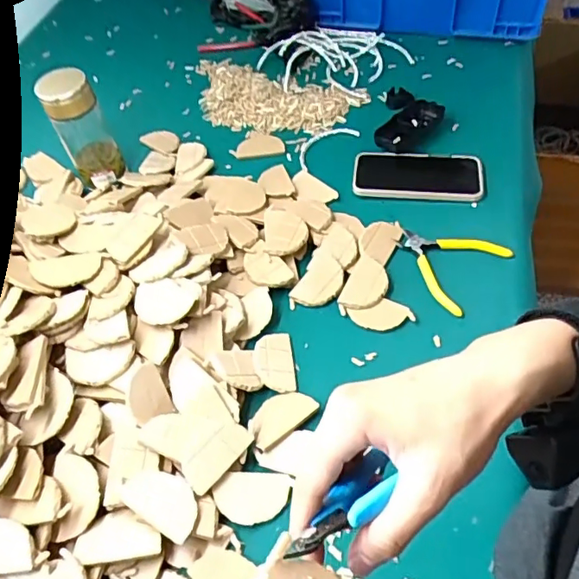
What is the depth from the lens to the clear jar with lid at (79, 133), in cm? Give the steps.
Edge pixels: (53, 69), (107, 178)
True size across the line of sight ≈ 16.2 cm
Size in the image = sqrt((107 - 53)^2 + (178 - 69)^2) = 122 px
Focal length ≈ 540 px
Depth = focal length * true size / size in the image = 540 * 16.2 / 122 = 71.7 cm
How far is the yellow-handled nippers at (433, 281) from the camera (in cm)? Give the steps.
Edge pixels: (401, 228), (514, 254)
True size across the line of sight ≈ 13.4 cm
Size in the image = sqrt((514 - 401)^2 + (254 - 228)^2) = 116 px
Depth = focal length * true size / size in the image = 540 * 13.4 / 116 = 62.4 cm
